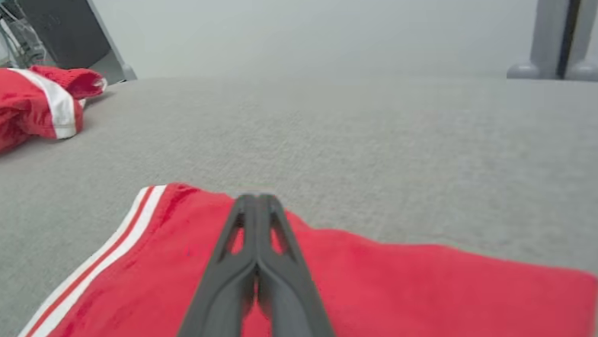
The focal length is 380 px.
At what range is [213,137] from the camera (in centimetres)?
32.0

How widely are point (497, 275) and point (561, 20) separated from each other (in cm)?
50.9

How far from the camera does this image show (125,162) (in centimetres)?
32.0

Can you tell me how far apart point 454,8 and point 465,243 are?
47.4cm

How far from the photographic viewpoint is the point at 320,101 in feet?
1.103

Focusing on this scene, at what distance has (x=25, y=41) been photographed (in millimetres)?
1760

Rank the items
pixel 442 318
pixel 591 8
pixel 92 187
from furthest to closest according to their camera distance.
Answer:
pixel 591 8
pixel 92 187
pixel 442 318

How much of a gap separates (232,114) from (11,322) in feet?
0.779

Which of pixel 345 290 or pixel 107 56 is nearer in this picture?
pixel 345 290

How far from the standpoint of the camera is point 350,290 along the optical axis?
14.6 centimetres

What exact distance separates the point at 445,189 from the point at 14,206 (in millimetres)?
353

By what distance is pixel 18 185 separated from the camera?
13.43 inches

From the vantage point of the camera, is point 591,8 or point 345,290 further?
point 591,8

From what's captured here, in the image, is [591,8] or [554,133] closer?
[554,133]

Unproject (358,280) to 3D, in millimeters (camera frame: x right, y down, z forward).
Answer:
(23, 45, 150)

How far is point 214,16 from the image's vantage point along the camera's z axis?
76.8cm

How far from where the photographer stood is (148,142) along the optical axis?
1.124 feet

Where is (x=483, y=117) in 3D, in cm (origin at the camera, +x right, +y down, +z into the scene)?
(12.4, -3.4, 26.6)

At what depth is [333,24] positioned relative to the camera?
0.654 m

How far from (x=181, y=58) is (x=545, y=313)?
91.7cm

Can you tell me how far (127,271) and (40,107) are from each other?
30.0 cm

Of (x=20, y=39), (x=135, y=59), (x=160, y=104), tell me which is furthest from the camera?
(x=20, y=39)

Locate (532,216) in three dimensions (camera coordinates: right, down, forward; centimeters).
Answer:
(11.1, 2.3, 18.7)
